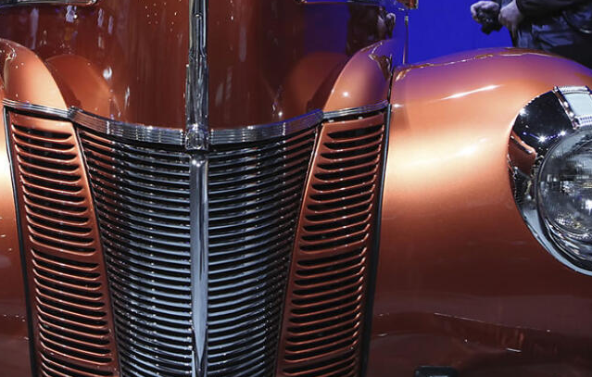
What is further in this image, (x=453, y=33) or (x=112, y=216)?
(x=453, y=33)

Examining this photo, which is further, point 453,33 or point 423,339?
point 453,33

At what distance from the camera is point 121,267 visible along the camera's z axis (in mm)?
1390

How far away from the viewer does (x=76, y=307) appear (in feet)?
4.60

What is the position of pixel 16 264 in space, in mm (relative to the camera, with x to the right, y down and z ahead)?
(-474, 130, 1374)

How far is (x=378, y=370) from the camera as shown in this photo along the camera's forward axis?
1.50 m

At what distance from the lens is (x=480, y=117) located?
1.56 m

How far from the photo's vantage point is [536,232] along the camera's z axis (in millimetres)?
1482

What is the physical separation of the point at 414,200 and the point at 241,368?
420 millimetres

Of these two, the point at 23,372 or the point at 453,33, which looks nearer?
the point at 23,372

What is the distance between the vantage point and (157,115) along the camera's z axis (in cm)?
134

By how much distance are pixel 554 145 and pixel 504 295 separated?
272mm

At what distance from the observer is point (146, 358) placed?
140 cm

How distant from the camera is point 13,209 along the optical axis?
1.39 metres

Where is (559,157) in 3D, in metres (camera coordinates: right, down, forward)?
(0.45, -0.05, 1.49)

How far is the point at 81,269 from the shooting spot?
1.40 meters

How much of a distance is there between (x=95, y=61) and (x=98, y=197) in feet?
0.78

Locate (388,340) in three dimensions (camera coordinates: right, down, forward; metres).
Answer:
(0.16, 0.26, 1.48)

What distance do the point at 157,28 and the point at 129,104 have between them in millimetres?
135

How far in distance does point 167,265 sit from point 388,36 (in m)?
0.76

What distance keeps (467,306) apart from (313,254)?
279 millimetres
